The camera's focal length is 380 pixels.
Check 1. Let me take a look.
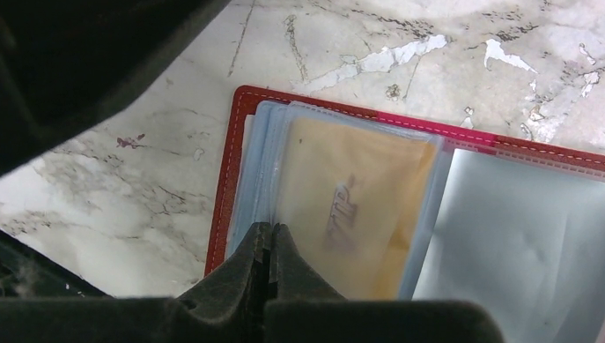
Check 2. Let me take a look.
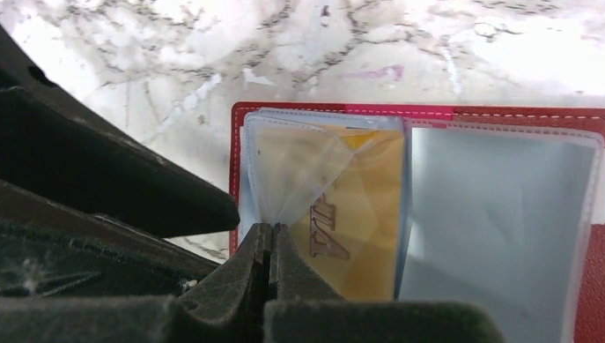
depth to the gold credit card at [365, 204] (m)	0.144
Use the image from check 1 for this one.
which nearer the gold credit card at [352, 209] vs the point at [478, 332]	point at [478, 332]
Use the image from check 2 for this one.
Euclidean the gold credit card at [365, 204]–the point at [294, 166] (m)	0.030
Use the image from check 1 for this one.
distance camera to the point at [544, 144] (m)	0.146
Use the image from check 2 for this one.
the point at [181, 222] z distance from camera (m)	0.137
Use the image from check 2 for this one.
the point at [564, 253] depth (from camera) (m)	0.118
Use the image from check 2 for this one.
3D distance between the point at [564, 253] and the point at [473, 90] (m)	0.059
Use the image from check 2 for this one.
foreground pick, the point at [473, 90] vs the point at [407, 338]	point at [407, 338]
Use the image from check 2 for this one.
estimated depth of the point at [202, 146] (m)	0.203
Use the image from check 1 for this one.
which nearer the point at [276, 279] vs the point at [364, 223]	point at [276, 279]
